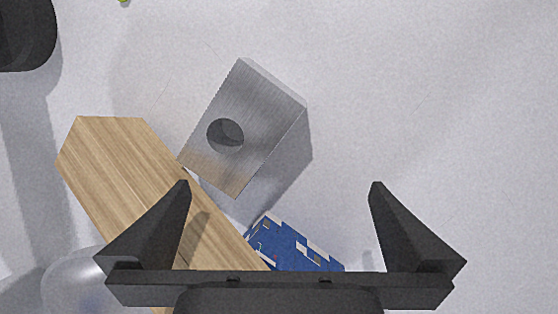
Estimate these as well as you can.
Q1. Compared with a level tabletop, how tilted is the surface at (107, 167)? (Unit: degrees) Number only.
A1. 22

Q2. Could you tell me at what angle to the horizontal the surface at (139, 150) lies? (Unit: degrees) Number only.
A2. 90

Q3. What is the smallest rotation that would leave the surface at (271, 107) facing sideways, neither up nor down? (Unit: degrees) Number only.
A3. 90

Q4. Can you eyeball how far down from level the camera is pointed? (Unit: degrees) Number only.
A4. 67

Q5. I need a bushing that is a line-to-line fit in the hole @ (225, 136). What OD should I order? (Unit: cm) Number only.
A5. 2.7

